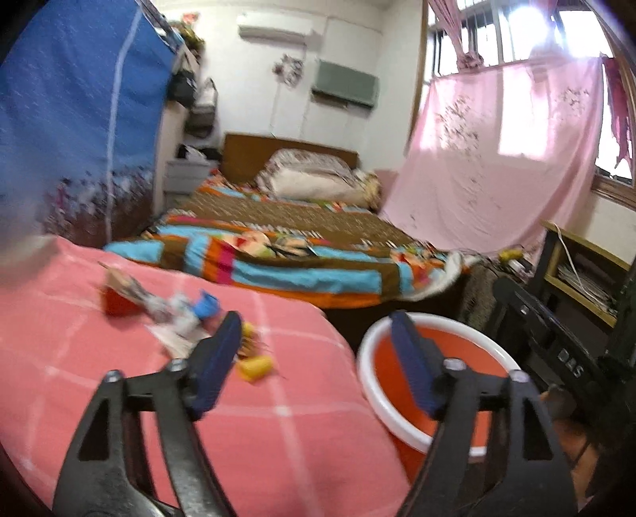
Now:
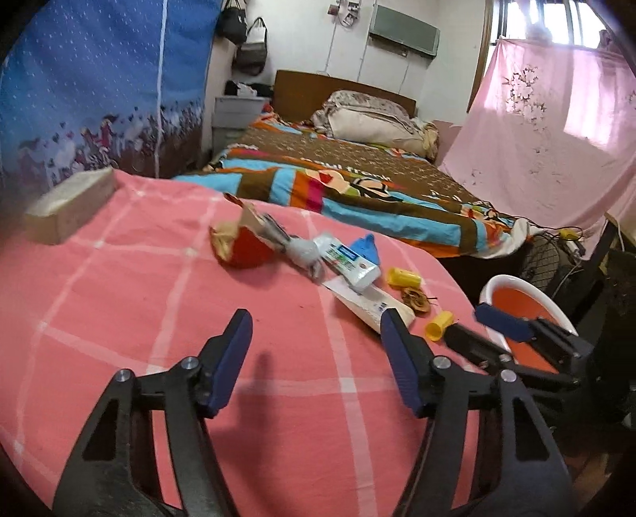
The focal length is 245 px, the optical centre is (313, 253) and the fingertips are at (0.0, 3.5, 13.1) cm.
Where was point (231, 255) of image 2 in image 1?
[105, 306]
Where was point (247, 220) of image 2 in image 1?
[111, 281]
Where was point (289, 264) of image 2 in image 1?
[147, 315]
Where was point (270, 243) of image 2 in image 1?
[133, 299]
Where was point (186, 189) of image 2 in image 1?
[99, 256]
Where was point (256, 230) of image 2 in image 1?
[117, 288]
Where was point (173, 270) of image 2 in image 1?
[75, 315]
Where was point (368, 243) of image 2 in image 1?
[205, 300]
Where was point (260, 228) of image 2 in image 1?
[122, 287]
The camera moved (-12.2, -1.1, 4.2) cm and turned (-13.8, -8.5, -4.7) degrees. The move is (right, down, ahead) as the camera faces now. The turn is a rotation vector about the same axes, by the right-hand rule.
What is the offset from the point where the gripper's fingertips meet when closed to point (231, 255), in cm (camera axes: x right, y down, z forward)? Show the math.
In image 1: (105, 306)
Lens distortion: too large to triangulate
Depth ≈ 16.2 cm
Right of the camera ≈ -5.7 cm
Down from the camera ≈ 0.1 cm
Offset = (right, down, depth) − fingertips = (-5.7, 0.1, 16.2) − (0.0, 3.5, 13.1) = (-5.7, -3.4, 3.1) cm
Between the fingers? no
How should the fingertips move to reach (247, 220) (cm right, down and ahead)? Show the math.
In image 1: (111, 281)
Lens distortion: too large to triangulate
Depth ≈ 16.0 cm
Right of the camera = (x − centre x) × depth ÷ focal length = (247 − 313) × 16.0 ÷ 245 = -4.3 cm
Down from the camera = (y − centre y) × depth ÷ focal length = (220 − 253) × 16.0 ÷ 245 = -2.2 cm
Offset = (right, down, depth) − fingertips = (-4.3, -2.2, 16.0) − (0.0, 3.5, 13.1) = (-4.3, -5.7, 2.9) cm
Between the fingers? no
